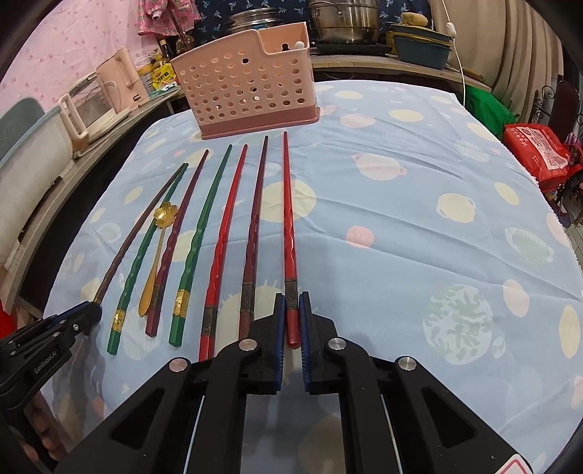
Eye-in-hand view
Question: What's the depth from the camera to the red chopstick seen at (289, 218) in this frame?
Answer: About 16.9 cm

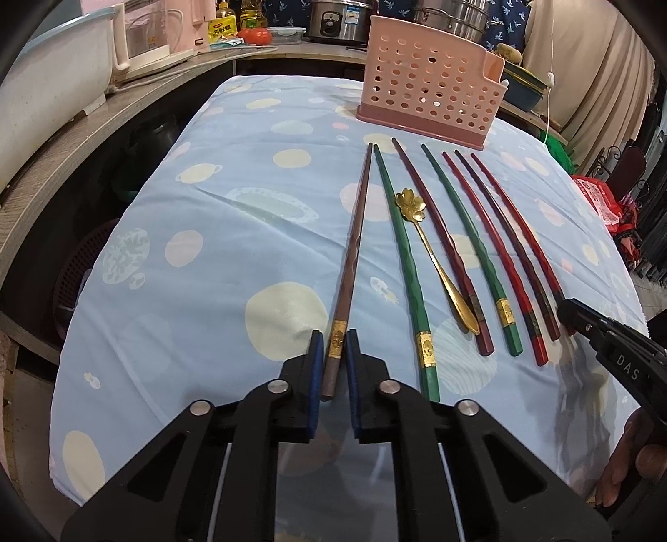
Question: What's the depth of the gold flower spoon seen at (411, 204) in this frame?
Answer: About 18.5 cm

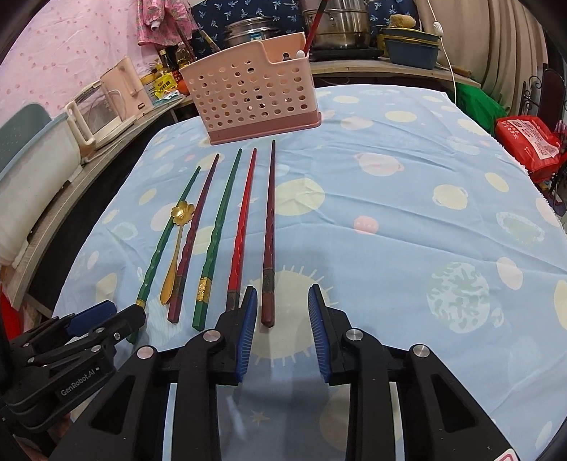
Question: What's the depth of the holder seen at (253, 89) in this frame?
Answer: About 26.5 cm

